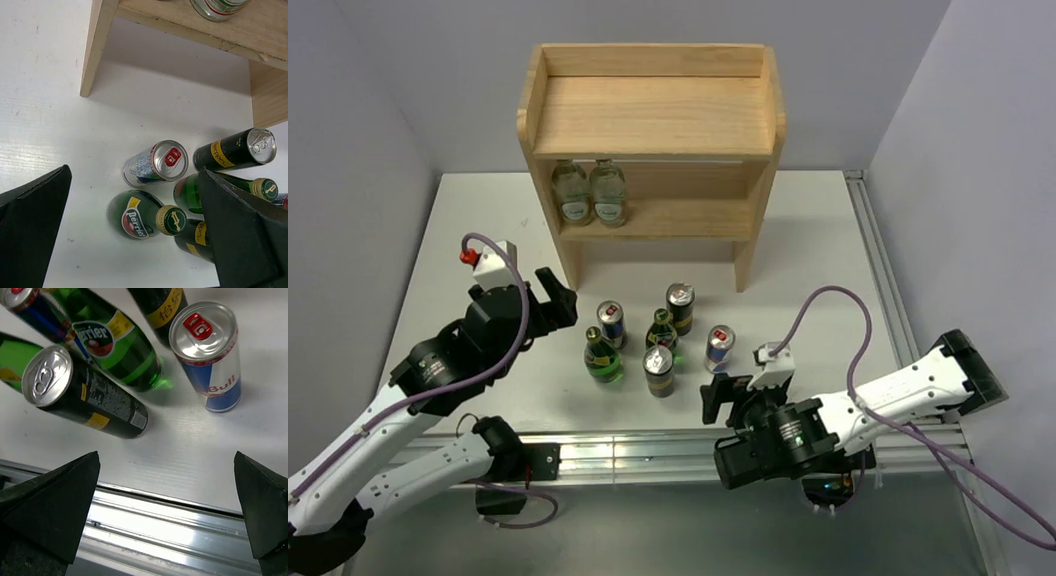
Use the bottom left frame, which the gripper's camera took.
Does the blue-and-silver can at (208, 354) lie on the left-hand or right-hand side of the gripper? right
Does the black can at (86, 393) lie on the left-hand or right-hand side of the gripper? left
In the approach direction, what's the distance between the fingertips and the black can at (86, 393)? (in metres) 0.075 m
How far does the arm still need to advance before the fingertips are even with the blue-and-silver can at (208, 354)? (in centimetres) 7.7 cm
